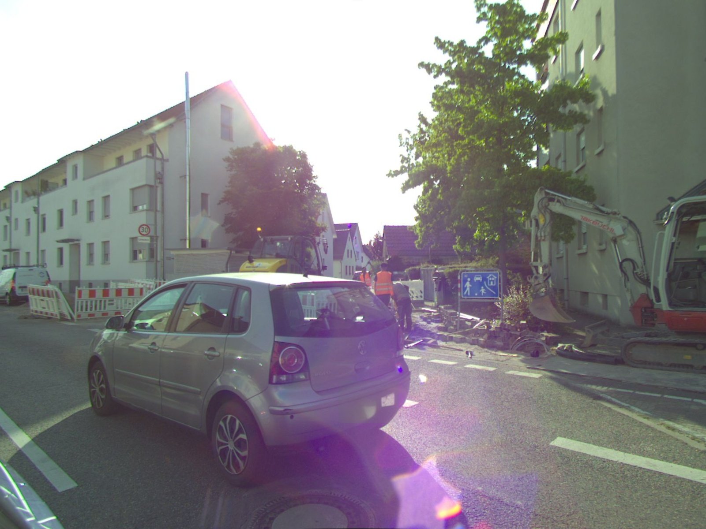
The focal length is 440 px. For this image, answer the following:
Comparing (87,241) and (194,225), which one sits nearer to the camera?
(194,225)

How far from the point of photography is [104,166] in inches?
1217

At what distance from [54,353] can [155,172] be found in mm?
15817

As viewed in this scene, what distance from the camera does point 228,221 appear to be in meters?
25.3

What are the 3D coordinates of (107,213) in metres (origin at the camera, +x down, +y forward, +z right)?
(-3.13, 27.80, -15.36)

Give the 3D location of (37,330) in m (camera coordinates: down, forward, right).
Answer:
(1.89, 13.13, -9.29)

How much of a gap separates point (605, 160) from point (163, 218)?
21740mm

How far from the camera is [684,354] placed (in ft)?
20.8

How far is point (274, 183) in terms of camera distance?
25791 mm

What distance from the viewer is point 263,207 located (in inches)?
984

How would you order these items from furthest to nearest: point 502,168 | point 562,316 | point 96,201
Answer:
point 96,201 > point 502,168 > point 562,316

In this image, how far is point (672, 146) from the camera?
11.0 metres

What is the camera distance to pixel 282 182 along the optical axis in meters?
25.6

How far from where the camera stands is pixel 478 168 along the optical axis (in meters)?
12.9

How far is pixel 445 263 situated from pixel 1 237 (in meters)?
42.0

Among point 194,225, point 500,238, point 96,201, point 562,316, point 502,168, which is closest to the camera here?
point 562,316

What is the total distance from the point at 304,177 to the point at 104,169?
15.1m

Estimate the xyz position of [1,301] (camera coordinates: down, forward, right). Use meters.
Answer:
(1.75, 21.54, -16.90)

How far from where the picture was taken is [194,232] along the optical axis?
26350mm

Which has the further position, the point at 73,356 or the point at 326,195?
the point at 326,195

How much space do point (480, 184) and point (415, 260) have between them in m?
16.1

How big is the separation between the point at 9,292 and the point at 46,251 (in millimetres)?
15592
